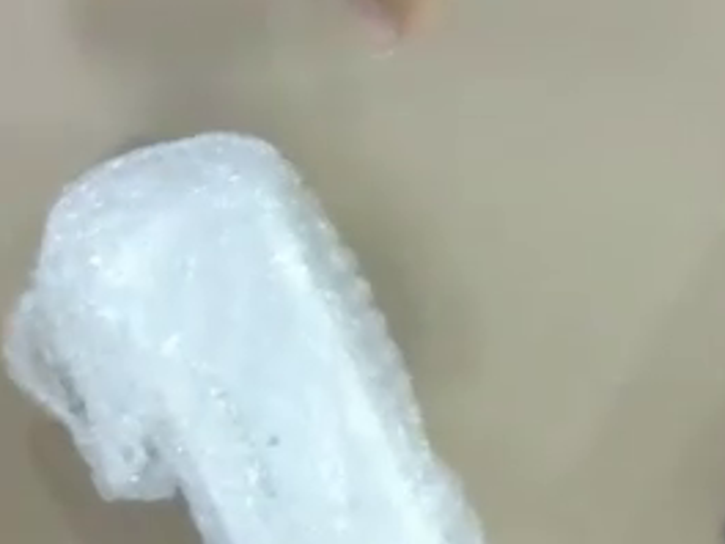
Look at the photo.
- From this vantage point, how far off is the surface at (421, 130) (centimetres)? A rough figure will do. Leave out the unit.
= 32
- how far away is the surface at (421, 130) from the surface at (410, 70)
(Unit: centimetres) A rough figure will do. Leave out the unit.
= 2
- Depth reading at the surface at (410, 70) (centimetres)? A rough figure will do. Leave out the unit.
= 32
- In this image, which is closer: the surface at (86, 12) or the surface at (350, 333)?
= surface at (350, 333)
- Along the viewing direction, how far away is the surface at (97, 146) (centimetres)? A rough figure will do. Leave out the unit.
= 30
- Depth reading at the surface at (78, 471) (centimetres)? A rough figure will do. Leave out the unit.
= 31
- The surface at (243, 15) is how far from the camera (centimetres)? A rough figure will do. Leave out the unit.
= 31
